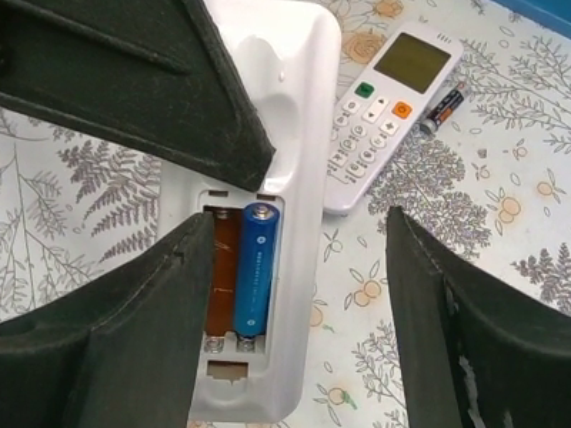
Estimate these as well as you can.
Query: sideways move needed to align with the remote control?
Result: 5.0 centimetres to the right
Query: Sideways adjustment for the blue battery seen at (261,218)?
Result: 1.0 centimetres to the left
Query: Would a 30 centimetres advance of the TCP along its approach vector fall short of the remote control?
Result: nope
